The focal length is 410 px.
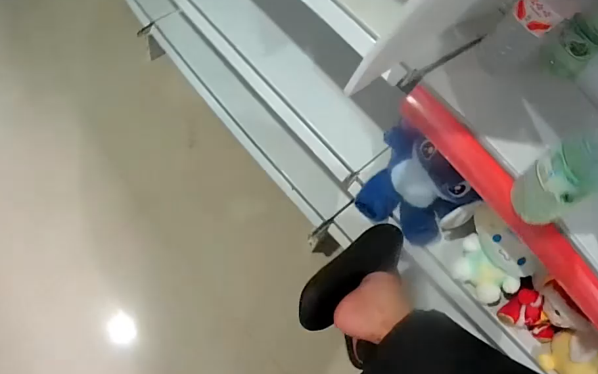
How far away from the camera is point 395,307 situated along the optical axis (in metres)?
0.55

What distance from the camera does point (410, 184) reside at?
675 mm

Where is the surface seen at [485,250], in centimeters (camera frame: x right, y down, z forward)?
(31.7, 10.7, 63.0)

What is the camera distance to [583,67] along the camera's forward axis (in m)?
0.54

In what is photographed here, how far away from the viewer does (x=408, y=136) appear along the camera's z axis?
0.67m

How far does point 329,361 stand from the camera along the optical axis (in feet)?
3.30

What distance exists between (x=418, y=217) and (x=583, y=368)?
436 mm

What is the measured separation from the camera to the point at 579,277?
43.7cm

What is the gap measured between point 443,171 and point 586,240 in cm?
24.9

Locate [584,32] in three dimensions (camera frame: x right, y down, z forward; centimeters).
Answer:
(40.9, -25.2, 46.6)

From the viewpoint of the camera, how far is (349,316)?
543 millimetres

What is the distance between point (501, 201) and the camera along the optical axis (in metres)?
0.48

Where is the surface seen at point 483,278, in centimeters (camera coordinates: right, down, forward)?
(33.0, 16.5, 66.1)

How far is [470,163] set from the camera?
1.600 feet
